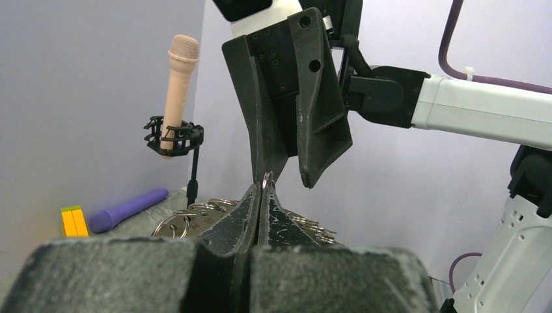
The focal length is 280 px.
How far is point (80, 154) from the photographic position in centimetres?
56.3

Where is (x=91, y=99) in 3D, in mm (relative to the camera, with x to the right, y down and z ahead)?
(-364, -116, 552)

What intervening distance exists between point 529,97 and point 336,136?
8.79 inches

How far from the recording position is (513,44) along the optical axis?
54.8 centimetres

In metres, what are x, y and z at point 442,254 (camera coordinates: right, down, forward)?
(0.413, 0.237, 0.685)

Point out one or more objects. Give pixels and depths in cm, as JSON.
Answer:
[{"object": "yellow block", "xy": [73, 222], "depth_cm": 53.0}, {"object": "purple cylinder", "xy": [126, 210], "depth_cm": 69.1}]

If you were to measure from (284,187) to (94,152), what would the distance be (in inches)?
18.54

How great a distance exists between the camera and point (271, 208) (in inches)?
4.24

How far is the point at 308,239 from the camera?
7.9 centimetres

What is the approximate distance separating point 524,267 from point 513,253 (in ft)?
0.057

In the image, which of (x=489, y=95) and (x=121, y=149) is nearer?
(x=489, y=95)

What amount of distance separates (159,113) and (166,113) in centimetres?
24.2

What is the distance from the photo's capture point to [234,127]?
32.35 inches

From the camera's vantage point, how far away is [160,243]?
1.34 inches

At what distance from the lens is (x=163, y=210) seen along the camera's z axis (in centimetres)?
77.0

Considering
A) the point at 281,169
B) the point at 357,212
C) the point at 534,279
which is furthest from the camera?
the point at 357,212

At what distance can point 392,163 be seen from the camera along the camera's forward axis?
678 millimetres

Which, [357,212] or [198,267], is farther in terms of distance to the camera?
[357,212]
